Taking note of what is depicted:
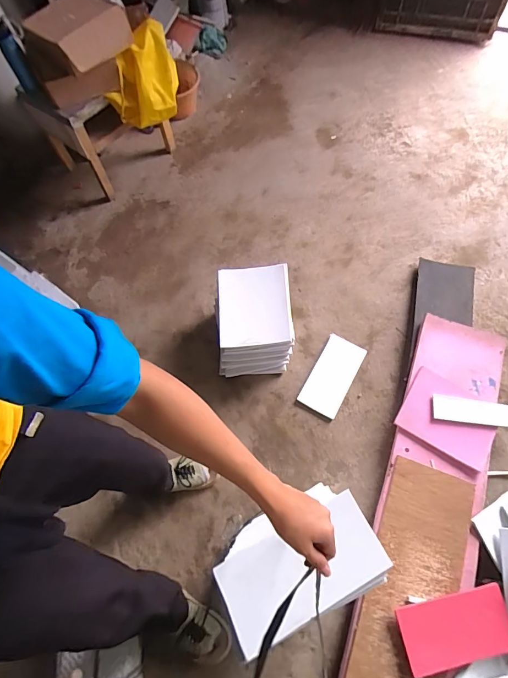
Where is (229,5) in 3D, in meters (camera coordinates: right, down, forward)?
(-0.134, -1.851, 1.976)

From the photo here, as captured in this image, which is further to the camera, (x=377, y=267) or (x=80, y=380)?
(x=377, y=267)

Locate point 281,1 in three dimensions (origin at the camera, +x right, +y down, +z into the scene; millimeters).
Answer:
(155, -1866, 1959)

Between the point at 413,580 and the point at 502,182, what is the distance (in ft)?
5.25

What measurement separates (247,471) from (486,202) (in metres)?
1.65

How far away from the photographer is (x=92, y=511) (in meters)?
1.08

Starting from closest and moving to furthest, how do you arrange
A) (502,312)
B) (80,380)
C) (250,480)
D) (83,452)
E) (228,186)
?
(80,380), (250,480), (83,452), (502,312), (228,186)

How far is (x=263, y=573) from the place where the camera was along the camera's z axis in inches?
24.73

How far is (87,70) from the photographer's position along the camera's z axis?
118.6cm

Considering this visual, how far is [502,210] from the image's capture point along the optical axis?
1.48 meters

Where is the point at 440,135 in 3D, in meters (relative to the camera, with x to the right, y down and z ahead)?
(0.870, -0.948, 1.632)

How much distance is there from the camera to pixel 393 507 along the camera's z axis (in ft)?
3.29

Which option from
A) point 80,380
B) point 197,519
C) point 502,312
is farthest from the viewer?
point 502,312

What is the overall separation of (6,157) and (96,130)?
2.453 feet

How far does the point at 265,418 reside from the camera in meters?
1.20

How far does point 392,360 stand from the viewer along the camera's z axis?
1.23 m

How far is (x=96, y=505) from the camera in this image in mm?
1081

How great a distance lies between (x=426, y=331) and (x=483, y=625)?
30.95 inches

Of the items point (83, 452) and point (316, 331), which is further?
point (316, 331)

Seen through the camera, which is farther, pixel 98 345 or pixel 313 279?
pixel 313 279

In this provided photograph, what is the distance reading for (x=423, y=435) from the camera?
1067 millimetres

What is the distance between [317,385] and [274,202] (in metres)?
0.77

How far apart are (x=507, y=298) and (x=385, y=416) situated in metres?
0.65
